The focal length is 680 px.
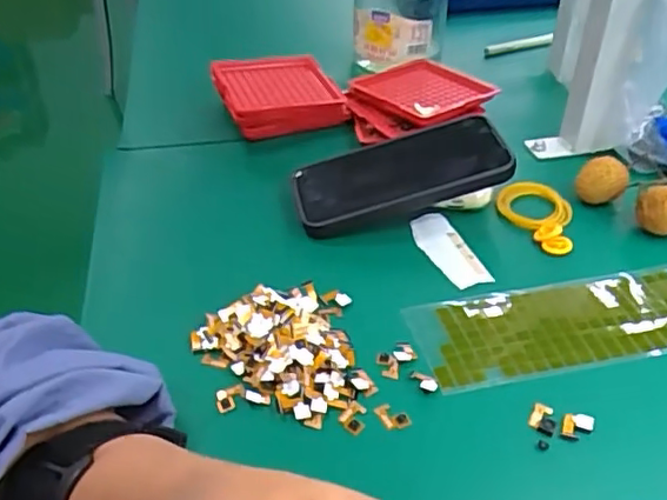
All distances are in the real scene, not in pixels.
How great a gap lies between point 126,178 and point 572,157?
14.56 inches

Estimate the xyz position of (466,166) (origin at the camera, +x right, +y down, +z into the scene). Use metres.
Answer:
(0.095, -0.059, 0.496)

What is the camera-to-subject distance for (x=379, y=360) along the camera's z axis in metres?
0.400

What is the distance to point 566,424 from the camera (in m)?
0.365

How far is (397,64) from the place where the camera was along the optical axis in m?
0.692

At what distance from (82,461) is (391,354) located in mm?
199

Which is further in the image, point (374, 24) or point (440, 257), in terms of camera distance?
point (374, 24)

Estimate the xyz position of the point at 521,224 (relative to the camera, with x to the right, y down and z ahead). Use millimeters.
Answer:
(140, -19, 512)

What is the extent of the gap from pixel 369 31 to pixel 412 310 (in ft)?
1.091

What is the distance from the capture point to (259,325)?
1.353 feet

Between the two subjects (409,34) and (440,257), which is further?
(409,34)

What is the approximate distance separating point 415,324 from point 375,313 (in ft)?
0.086

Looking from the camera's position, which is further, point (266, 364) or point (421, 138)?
point (421, 138)

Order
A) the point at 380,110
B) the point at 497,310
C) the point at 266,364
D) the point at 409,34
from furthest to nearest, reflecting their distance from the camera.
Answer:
the point at 409,34 → the point at 380,110 → the point at 497,310 → the point at 266,364

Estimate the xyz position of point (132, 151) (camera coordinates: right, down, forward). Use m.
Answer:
(-0.170, -0.083, 0.571)

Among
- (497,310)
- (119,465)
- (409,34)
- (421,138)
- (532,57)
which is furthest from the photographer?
(532,57)

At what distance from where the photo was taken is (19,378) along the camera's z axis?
279 mm

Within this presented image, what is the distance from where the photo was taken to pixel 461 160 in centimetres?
50.3

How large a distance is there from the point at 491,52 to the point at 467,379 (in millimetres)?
460

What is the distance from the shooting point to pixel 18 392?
0.271 meters

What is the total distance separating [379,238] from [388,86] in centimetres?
19.7

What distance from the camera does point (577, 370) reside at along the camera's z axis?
398 mm

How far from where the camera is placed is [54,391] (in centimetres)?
27.7
